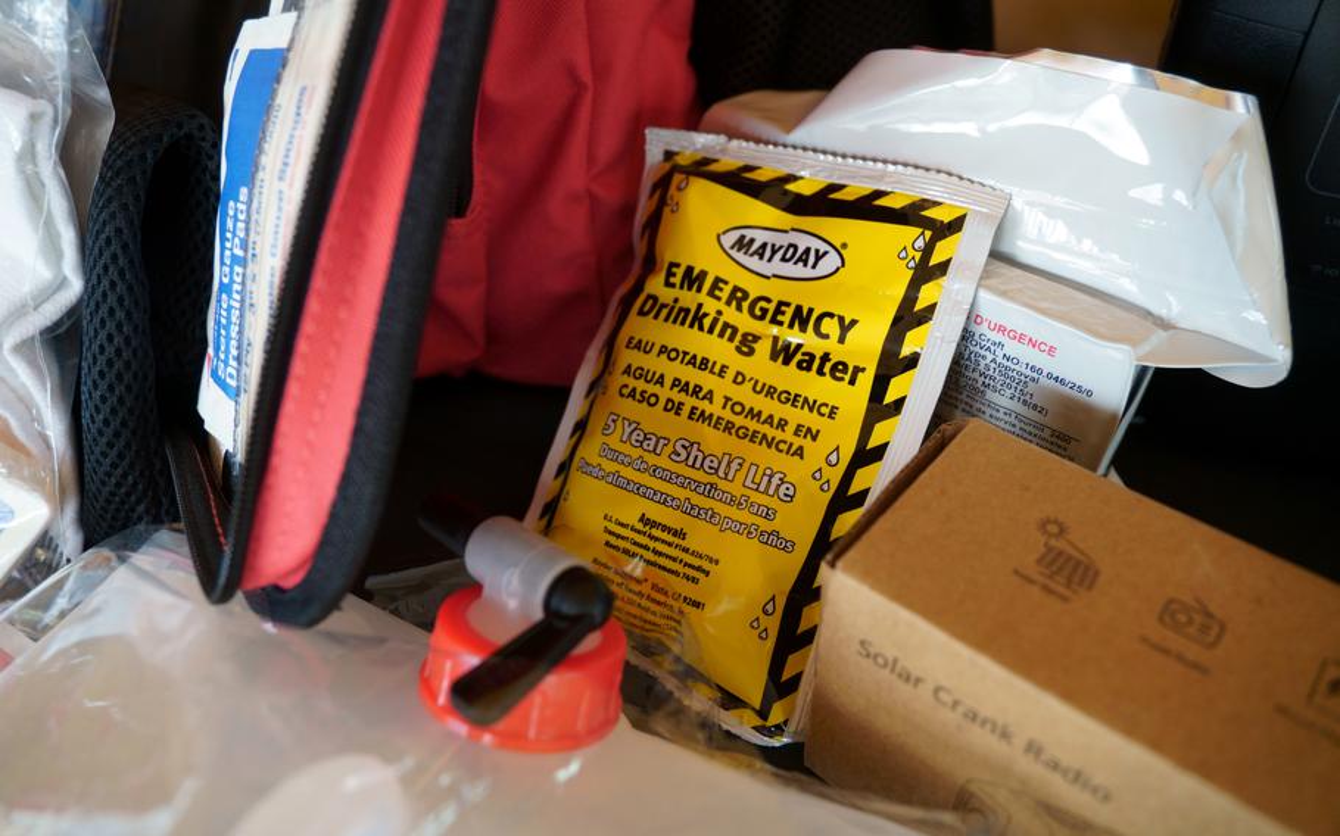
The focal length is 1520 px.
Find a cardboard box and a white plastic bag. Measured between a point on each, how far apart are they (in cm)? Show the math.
Cardboard box: at (1047, 365), depth ≈ 41.7 cm
White plastic bag: at (1083, 183), depth ≈ 41.4 cm
Gap in the image plane ≈ 5.0 cm
Depth gap = 41.7 - 41.4 = 0.3 cm
Straight-line distance = sqrt(gap in the image plane^2 + depth gap^2) = sqrt(5.0^2 + 0.3^2) = 5.0 cm
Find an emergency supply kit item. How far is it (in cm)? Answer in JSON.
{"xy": [757, 399], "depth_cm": 43.0}
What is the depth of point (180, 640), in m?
0.370
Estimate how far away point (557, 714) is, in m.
0.342
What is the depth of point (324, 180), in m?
0.314
